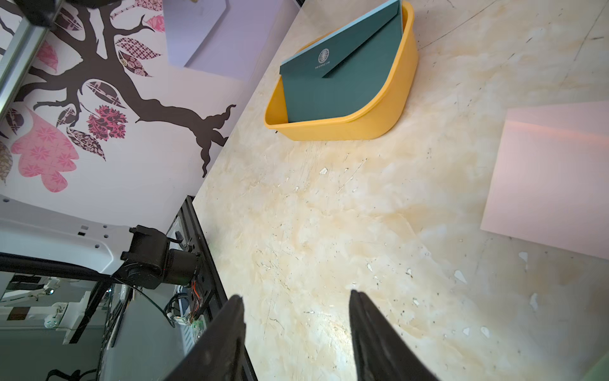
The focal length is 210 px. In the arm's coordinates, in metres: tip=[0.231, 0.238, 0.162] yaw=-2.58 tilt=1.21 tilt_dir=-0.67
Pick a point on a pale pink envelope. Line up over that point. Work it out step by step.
Pale pink envelope: pixel (548, 193)
Going straight down, the gripper lands at: (411, 325)
Error right in the picture ≈ 0.123 m
Error up in the picture ≈ 0.075 m
Picture right, in the arm's axes = (cos(yaw), sin(yaw)) = (cos(-2.58), sin(-2.58)) = (-0.846, -0.533)
Picture up, in the arm's axes = (-sin(yaw), cos(yaw)) = (0.533, -0.846)
Move = error right · picture right + error up · picture up = 0.123 · (-0.846, -0.533) + 0.075 · (0.533, -0.846) = (-0.064, -0.129) m
Target = tip + move = (0.231, 0.238) + (-0.064, -0.129) = (0.167, 0.109) m
Distance to move = √((-0.064)² + (-0.129)²) = 0.144 m
Lined up to begin with (within 0.02 m)? 0.144 ≥ 0.02, so no
